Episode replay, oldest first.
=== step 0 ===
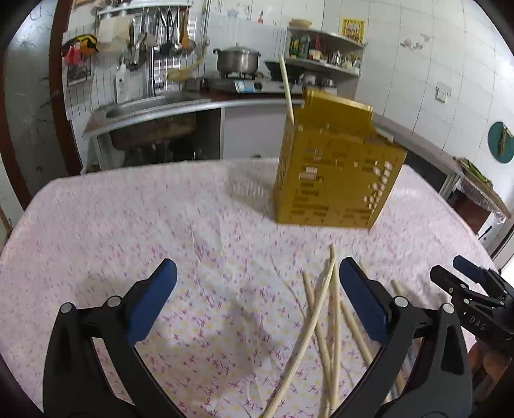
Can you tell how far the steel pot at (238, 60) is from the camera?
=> About 88.3 cm.
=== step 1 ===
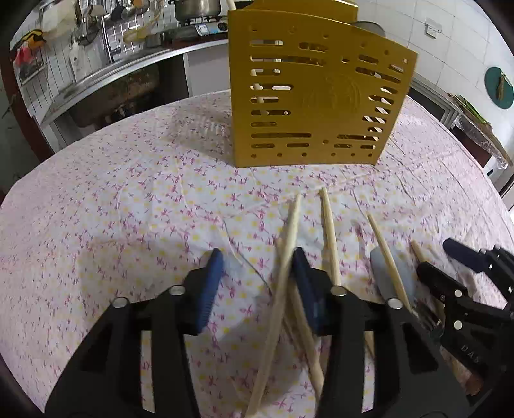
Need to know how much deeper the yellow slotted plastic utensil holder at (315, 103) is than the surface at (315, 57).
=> About 3.0 cm.
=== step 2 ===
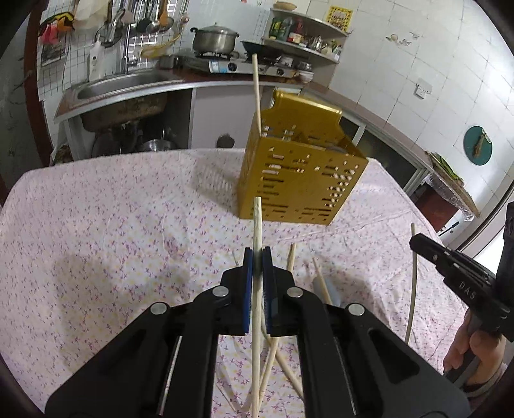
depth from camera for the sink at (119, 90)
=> About 52.9 cm.
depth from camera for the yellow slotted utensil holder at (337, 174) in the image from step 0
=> About 21.3 cm.
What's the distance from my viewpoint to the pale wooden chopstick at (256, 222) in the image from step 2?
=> About 14.4 cm.
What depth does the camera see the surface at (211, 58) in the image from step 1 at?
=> About 72.7 cm.
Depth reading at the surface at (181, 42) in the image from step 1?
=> About 67.4 cm.
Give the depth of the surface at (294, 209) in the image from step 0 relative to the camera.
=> About 24.8 cm.
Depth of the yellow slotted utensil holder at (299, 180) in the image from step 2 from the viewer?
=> About 24.2 cm.
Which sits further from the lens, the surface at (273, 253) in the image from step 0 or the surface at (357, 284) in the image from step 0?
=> The surface at (273, 253) in the image from step 0.
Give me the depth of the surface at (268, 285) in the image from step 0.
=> About 18.9 cm.
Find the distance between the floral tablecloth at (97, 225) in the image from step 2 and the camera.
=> About 20.5 cm.
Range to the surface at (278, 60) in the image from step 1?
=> About 10.1 cm.
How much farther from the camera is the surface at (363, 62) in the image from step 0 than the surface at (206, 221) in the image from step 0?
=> About 107.3 cm.
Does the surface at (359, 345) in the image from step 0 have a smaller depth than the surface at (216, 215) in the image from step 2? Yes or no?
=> Yes.
